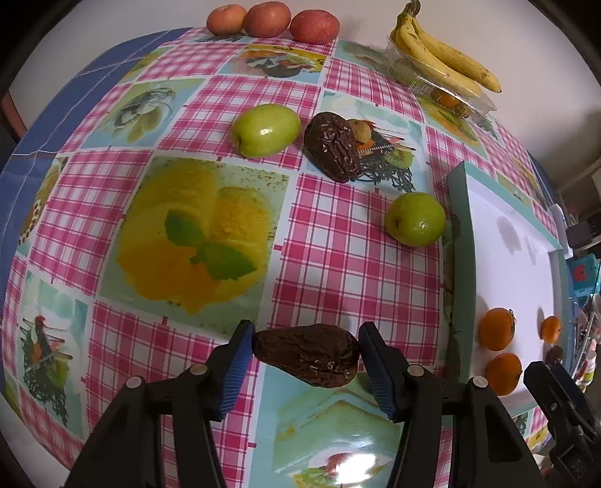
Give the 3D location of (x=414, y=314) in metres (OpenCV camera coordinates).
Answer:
(0.078, 0.036, 0.148)

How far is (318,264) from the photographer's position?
14.5 cm

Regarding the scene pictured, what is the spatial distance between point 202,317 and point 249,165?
0.111 meters

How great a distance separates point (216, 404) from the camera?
0.199ft

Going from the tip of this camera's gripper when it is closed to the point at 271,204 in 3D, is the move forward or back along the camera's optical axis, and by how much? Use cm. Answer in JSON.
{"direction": "forward", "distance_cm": 2.0}

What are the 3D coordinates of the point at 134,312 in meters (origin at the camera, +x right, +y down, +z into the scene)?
(-0.107, 0.030, 0.114)

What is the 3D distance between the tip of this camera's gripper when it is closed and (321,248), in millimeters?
50

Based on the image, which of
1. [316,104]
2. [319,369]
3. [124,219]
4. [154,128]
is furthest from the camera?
[316,104]

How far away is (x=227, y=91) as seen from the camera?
0.575 ft

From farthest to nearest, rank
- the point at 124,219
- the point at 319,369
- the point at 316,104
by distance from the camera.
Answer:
the point at 316,104 > the point at 124,219 > the point at 319,369

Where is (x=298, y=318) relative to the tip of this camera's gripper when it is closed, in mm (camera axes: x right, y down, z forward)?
(-4, -3, 3)

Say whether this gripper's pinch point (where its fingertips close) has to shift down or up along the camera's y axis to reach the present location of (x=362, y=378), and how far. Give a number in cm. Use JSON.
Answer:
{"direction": "down", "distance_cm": 3.7}

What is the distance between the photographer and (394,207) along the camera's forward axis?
0.462 feet

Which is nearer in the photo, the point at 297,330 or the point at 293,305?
the point at 297,330

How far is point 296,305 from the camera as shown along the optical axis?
0.445 feet

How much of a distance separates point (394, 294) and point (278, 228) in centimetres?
9.0

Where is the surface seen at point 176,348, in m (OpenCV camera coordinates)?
(-0.075, 0.050, 0.114)

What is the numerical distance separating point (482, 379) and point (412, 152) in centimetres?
20.9

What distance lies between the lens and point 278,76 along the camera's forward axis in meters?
0.191

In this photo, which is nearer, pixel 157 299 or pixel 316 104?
pixel 157 299

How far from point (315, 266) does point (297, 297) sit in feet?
0.074

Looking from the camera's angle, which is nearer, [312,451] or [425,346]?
[312,451]

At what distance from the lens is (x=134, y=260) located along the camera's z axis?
0.123 m

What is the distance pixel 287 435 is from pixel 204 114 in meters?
0.258

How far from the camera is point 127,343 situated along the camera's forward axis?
10.8cm

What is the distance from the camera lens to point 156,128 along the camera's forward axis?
152mm

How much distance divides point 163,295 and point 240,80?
0.225m
